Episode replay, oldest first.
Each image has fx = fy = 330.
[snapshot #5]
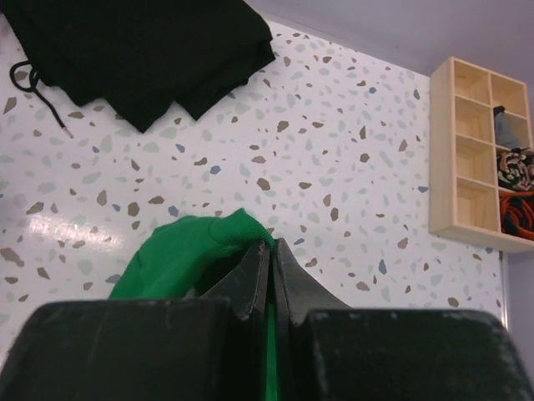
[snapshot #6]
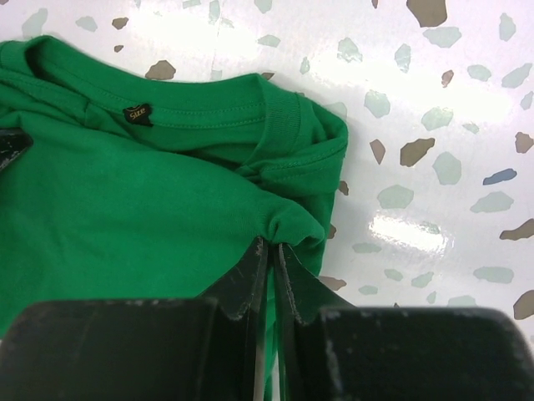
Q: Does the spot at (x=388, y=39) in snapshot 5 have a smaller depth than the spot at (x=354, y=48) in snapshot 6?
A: no
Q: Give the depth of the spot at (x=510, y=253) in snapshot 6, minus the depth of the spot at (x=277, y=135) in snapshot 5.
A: -0.315 metres
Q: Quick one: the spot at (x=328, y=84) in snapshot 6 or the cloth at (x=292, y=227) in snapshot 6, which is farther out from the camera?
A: the spot at (x=328, y=84) in snapshot 6
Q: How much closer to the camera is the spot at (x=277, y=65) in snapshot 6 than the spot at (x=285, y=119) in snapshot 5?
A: 0.333 metres
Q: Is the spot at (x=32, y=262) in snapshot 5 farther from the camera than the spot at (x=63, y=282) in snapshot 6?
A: yes
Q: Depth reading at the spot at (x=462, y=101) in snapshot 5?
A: about 0.553 metres
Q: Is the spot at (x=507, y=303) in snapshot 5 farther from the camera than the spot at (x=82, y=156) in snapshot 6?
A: yes
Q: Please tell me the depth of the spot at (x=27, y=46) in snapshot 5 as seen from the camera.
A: about 0.406 metres
